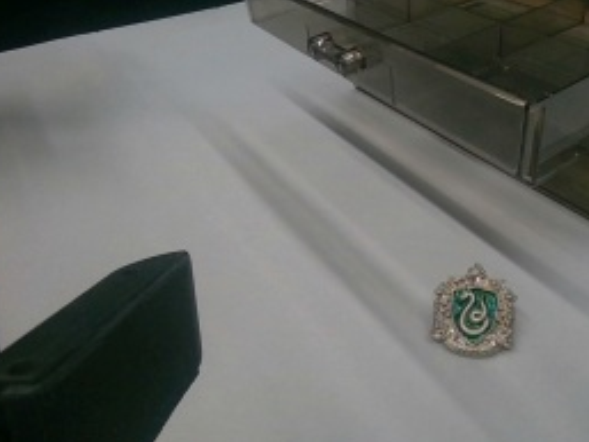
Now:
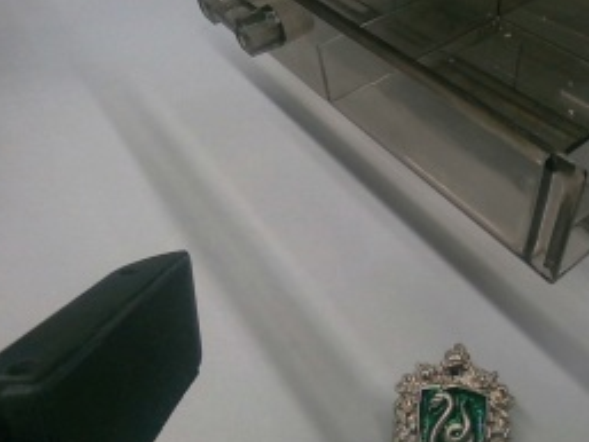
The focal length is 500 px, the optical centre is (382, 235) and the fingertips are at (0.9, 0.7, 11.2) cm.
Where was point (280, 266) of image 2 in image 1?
[346, 230]
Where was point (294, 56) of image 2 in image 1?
[371, 76]
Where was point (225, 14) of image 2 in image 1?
[326, 53]
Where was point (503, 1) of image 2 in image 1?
[502, 48]
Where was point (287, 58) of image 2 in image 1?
[366, 78]
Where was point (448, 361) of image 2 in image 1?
[470, 273]
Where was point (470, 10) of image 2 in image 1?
[481, 53]
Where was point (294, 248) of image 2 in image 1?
[355, 219]
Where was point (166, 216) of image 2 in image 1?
[259, 200]
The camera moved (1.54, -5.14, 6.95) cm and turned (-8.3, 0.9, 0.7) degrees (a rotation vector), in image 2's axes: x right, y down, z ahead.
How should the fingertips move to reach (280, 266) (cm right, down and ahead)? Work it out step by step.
Match in image 1: (346, 230)
Lens distortion: small
Corrected for the turn = (346, 230) rotated by (8.3, -0.9, -0.7) degrees = (337, 157)
Parallax in y = 157 - 266 = -109 px
Pixels from centre = 157 - 235 = -78 px
Depth = (focal length * move down - pixels from centre * move ahead) / parallax = (500 * (-5.14) - (-78) * 6.95) / (-109) = (-2570 - (-542.1)) / (-109) = -2027.9 / (-109) = 18.6 cm
Right of the camera = (x - centre x) * depth / focal length = (280 - 382) * 18.6 / 500 = -3.8 cm
Down from the camera = (y - centre y) * depth / focal length = (266 - 235) * 18.6 / 500 = 1.2 cm
From the fingertips = (right, down, depth) - fingertips = (-3.8, 1.2, 18.6) - (0.9, 0.7, 11.2) = (-4.7, 0.5, 7.4) cm
Would closing now pinch that exact spot? no
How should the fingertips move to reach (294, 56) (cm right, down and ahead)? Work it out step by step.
Match in image 1: (371, 76)
Lens distortion: small
Corrected for the turn = (371, 76) rotated by (8.3, -0.9, -0.7) degrees = (360, -8)
Parallax in x = 360 - 294 = 66 px
Pixels from centre = 360 - 382 = -22 px
Depth = (focal length * move right - pixels from centre * move ahead) / parallax = (500 * 1.54 - (-22) * 6.95) / 66 = (770 - (-152.9)) / 66 = 922.9 / 66 = 14.0 cm
Right of the camera = (x - centre x) * depth / focal length = (294 - 382) * 14.0 / 500 = -2.5 cm
Down from the camera = (y - centre y) * depth / focal length = (56 - 235) * 14.0 / 500 = -5.0 cm
From the fingertips = (right, down, depth) - fingertips = (-2.5, -5.0, 14.0) - (0.9, 0.7, 11.2) = (-3.4, -5.7, 2.8) cm
Would closing now pinch that exact spot? no
